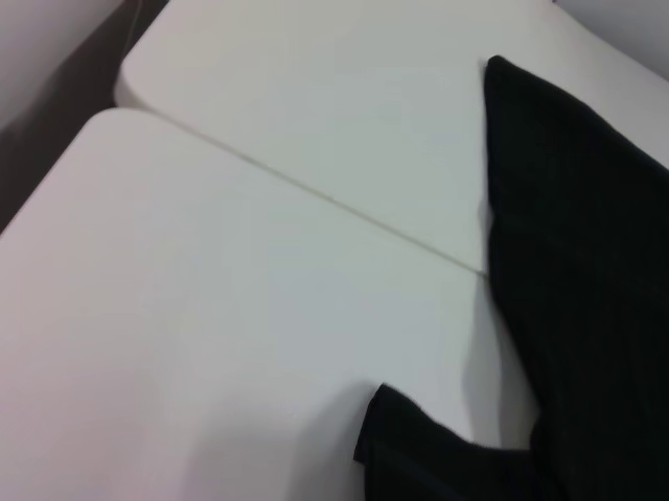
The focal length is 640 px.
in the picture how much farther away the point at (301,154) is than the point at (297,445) 120 mm
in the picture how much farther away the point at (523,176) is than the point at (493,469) 186 mm
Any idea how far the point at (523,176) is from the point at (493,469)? 252 mm
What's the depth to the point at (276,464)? 241 mm
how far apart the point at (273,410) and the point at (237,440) 21 mm
